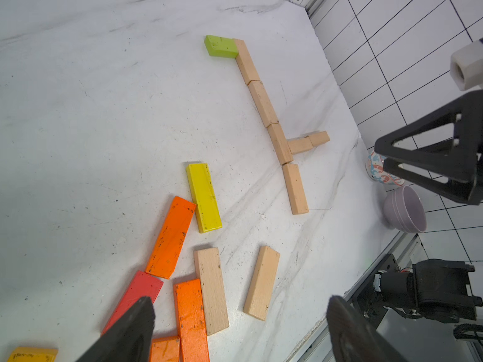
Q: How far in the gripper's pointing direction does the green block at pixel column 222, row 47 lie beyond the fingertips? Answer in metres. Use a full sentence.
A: The forward offset of the green block at pixel column 222, row 47 from the gripper's fingertips along the tool axis is 0.39 m.
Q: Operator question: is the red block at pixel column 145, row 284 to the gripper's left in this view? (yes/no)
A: yes
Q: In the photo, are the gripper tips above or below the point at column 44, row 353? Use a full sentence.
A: The gripper tips appear above the point at column 44, row 353 in the photo.
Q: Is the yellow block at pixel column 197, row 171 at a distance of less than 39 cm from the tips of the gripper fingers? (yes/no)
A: yes
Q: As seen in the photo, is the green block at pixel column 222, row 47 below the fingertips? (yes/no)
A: No.
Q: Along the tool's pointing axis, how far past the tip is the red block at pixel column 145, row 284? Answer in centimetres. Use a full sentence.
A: Moving straight along its axis, the tool tip reaches the level of the red block at pixel column 145, row 284 after 9 cm.
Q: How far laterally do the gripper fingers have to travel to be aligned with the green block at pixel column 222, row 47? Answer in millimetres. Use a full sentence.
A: In the left-right direction, the green block at pixel column 222, row 47 is displaced from the claw by 24 mm to the left.
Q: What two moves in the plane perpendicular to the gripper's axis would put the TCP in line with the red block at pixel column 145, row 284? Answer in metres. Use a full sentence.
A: The alignment correction needed for the red block at pixel column 145, row 284 in the gripper's frame is 0.09 m to the left and 0.10 m down.
